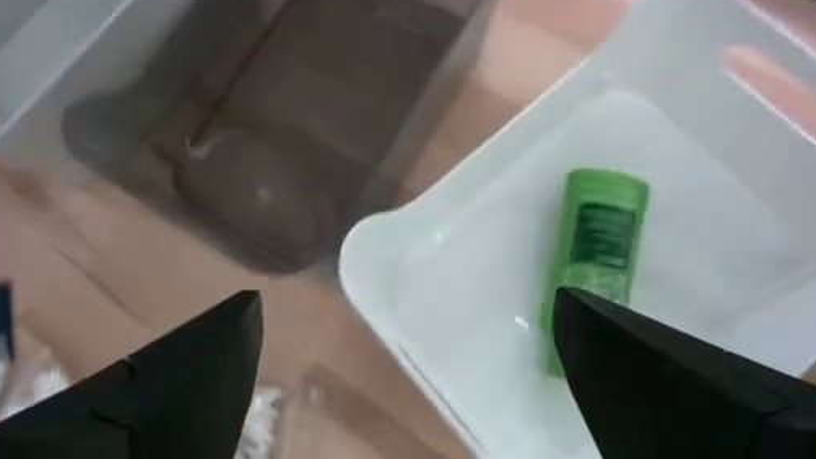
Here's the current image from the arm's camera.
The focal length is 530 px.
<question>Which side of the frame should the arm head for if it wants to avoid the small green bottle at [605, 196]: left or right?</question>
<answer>left</answer>
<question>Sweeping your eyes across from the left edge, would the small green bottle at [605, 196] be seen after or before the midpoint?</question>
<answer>after</answer>
